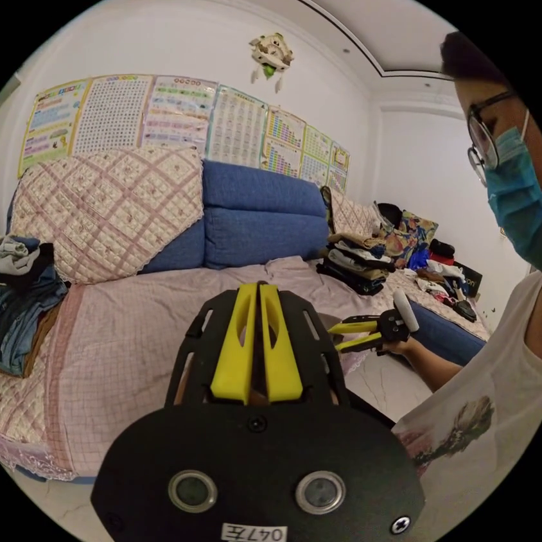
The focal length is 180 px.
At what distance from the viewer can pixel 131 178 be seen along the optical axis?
103.5 cm

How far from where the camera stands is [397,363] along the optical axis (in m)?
2.031

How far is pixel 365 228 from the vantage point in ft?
10.138

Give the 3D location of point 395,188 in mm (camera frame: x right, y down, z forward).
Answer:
(2962, -1991, 3477)

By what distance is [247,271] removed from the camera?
5.510ft

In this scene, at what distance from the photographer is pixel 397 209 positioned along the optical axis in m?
3.503

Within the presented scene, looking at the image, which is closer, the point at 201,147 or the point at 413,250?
the point at 201,147

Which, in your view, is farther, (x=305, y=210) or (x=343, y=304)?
(x=305, y=210)

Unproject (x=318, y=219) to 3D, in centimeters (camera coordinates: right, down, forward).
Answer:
(65.8, -70.5, 239.9)

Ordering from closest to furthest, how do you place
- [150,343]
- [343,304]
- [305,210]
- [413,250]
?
1. [150,343]
2. [343,304]
3. [305,210]
4. [413,250]

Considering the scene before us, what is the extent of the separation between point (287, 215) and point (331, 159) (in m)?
2.088

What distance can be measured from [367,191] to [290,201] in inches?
121.76

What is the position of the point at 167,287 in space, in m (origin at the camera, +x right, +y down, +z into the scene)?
(-0.747, 0.109, 1.167)

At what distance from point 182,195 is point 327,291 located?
1.517 meters

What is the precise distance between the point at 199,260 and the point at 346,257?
1.394m

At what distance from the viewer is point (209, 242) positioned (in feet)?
5.129

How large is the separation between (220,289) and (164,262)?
526 mm

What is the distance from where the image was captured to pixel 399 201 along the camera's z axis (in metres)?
3.521

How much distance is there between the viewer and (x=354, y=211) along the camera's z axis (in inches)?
113.34

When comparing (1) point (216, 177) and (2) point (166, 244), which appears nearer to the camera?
(2) point (166, 244)

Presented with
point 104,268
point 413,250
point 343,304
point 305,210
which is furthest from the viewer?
point 413,250

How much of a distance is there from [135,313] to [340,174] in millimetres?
4063

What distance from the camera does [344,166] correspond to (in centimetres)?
333.5
